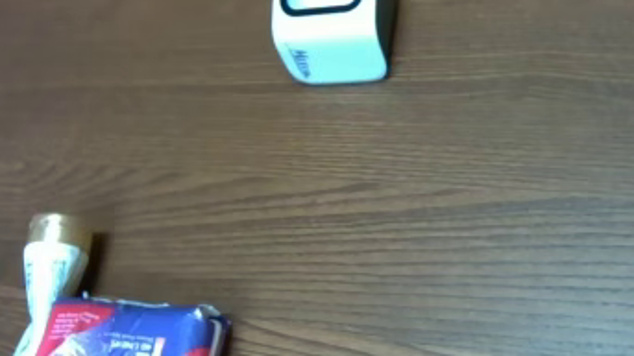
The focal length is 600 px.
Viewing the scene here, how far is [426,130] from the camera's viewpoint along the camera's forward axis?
0.477 meters

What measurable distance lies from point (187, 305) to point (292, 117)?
0.594 feet

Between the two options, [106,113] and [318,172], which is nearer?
[318,172]

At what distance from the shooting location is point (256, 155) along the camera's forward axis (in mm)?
533

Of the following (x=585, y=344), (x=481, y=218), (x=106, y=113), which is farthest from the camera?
(x=106, y=113)

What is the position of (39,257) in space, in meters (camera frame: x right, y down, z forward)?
(-0.214, 0.064, 0.501)

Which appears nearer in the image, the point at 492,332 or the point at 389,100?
the point at 492,332

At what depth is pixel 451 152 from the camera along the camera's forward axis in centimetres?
45.8

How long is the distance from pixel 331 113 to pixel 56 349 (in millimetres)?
273

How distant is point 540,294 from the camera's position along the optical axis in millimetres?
383

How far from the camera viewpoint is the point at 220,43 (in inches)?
24.06

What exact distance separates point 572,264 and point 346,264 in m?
0.164

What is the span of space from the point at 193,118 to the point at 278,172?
0.115m

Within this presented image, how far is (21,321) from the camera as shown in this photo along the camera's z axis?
0.554m

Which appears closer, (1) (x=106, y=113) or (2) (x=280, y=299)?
(2) (x=280, y=299)

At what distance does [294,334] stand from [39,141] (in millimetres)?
365

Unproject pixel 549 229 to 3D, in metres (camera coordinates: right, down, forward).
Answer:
(0.163, 0.036, 0.400)

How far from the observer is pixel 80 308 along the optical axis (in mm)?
451

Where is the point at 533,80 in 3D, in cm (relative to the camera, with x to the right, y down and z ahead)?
(16.9, -7.7, 45.8)

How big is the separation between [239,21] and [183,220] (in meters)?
0.210

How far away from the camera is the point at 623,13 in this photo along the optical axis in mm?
451

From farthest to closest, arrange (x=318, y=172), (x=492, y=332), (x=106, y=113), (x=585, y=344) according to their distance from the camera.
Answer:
(x=106, y=113) > (x=318, y=172) > (x=492, y=332) > (x=585, y=344)

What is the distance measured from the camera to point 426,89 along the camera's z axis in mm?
494
